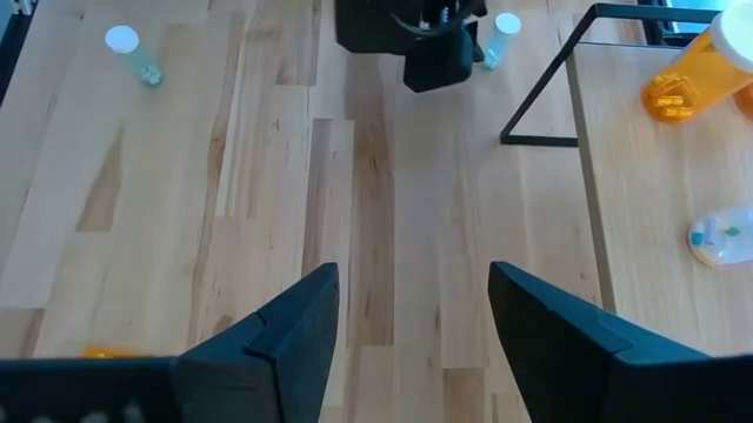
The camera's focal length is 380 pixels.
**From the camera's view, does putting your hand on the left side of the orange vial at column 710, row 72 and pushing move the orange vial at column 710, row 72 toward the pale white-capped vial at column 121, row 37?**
no

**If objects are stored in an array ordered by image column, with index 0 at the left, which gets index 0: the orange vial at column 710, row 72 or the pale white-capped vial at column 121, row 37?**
the pale white-capped vial

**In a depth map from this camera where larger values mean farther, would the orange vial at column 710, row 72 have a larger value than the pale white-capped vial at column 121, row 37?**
no

